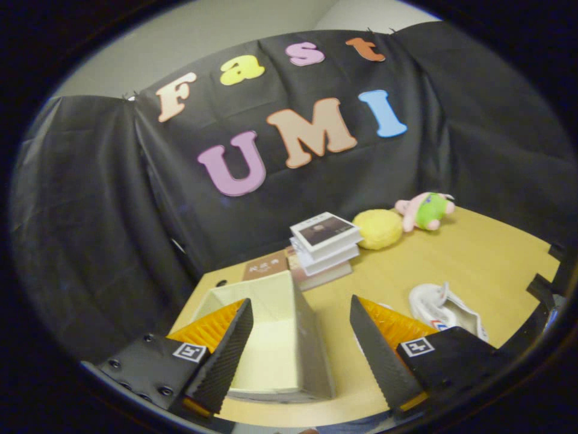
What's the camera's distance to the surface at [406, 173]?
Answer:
84.0 centimeters
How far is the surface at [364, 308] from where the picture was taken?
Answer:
11.0 centimeters
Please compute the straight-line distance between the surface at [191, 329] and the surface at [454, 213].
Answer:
82.1 centimeters
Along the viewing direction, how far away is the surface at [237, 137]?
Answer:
81.2 centimeters
